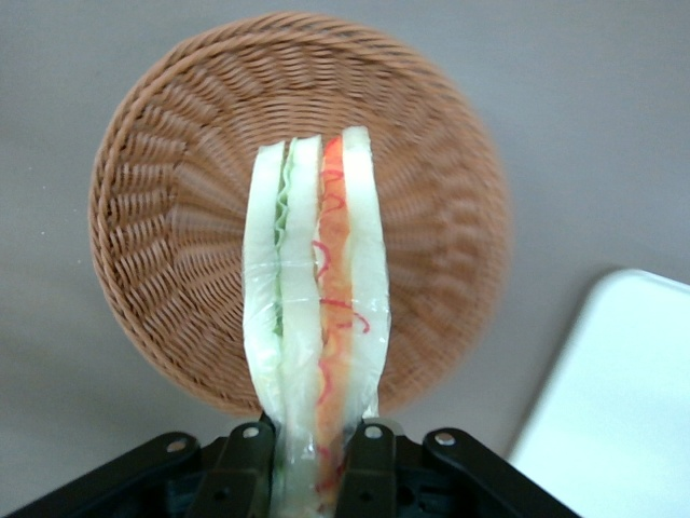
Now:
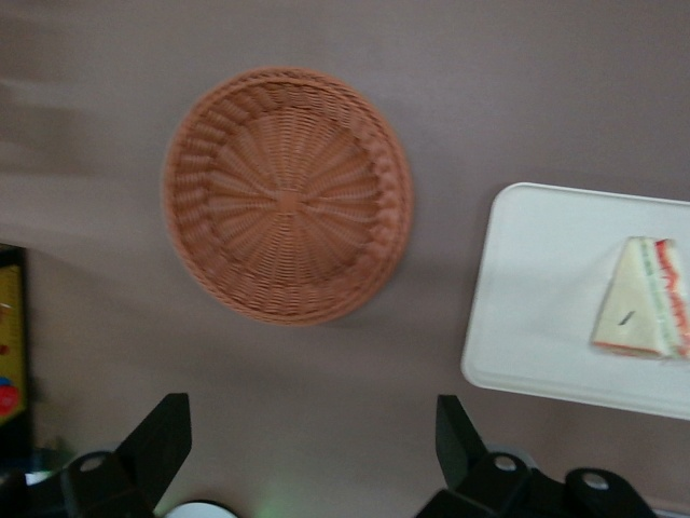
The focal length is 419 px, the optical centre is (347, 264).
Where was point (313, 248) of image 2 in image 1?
hidden
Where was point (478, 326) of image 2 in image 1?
[529, 444]
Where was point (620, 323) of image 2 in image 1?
out of view
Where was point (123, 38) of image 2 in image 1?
out of view
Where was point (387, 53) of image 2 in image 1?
[498, 40]
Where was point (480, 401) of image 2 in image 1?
out of view
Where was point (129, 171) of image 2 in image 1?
[41, 136]
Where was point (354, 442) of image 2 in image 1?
out of view
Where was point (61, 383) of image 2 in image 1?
out of view
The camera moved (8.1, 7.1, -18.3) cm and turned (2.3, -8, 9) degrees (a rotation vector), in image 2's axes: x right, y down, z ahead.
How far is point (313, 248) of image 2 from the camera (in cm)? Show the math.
Match in image 1: hidden, so can't triangulate
Estimated depth ≈ 52.9 cm
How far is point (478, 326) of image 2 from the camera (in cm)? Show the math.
Match in image 1: (529, 444)
Lens distortion: small
Without the rotation = (529, 444) rotated by (-2.3, 8, -9) degrees = (638, 441)
Parallax in x = 638 - 478 = 160 px
Pixels from centre = 638 - 347 = 291 px
Depth = (focal length · move right - pixels from centre · move ahead) / parallax = (419 · 8.1 - 291 · (-18.3)) / 160 = (3393.9 - (-5325.3)) / 160 = 8719.2 / 160 = 54.5 cm
